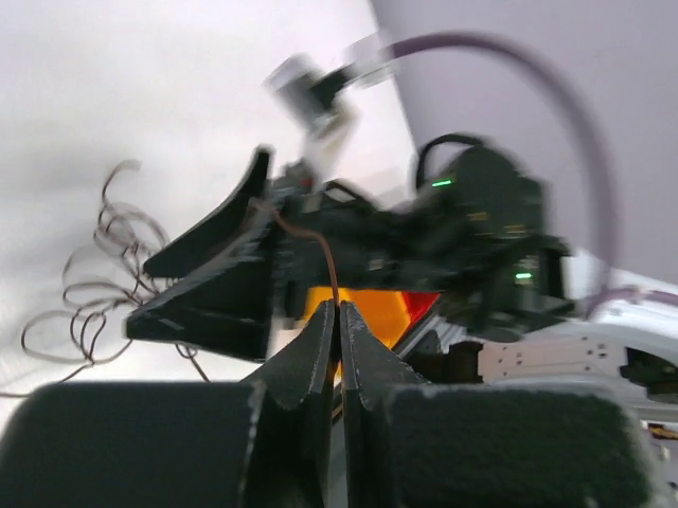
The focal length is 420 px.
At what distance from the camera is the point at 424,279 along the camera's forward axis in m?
0.276

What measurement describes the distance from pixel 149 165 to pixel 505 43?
0.663 m

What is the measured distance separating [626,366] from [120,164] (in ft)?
1.763

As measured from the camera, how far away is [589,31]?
671 mm

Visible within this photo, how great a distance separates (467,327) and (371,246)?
9.8 cm

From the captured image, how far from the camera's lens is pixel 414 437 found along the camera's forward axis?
0.031 m

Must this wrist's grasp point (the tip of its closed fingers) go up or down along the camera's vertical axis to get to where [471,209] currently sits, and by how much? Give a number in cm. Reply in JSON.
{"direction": "up", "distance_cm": 4.4}

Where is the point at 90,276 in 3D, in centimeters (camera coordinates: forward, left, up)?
(34.9, 21.2, -1.4)

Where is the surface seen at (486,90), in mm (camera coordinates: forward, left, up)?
(787, -277, 324)

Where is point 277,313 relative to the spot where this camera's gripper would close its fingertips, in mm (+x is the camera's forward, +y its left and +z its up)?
(82, 34, -12)

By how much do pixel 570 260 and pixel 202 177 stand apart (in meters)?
0.362

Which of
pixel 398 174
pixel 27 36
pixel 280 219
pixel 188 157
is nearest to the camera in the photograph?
pixel 280 219

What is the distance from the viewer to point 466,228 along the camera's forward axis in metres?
0.221

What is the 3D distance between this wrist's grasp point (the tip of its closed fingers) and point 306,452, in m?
0.096

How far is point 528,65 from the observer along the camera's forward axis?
2.413 feet

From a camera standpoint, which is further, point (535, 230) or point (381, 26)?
point (381, 26)

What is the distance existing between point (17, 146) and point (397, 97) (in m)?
0.664

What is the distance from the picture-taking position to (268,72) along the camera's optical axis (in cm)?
55.4

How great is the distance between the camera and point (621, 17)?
0.643 m

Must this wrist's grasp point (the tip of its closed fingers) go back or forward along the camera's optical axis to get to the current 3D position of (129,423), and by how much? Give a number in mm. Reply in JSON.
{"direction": "back", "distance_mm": 117}

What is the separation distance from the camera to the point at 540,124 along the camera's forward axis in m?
0.753

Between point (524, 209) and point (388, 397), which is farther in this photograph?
point (524, 209)

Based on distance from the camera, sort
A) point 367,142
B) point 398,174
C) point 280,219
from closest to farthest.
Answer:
point 280,219, point 367,142, point 398,174

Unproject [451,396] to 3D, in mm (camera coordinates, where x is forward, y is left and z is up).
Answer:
(33, -9, -11)

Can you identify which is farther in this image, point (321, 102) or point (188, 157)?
point (188, 157)

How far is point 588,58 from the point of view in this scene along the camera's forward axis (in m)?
0.684

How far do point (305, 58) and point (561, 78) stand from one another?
446 millimetres
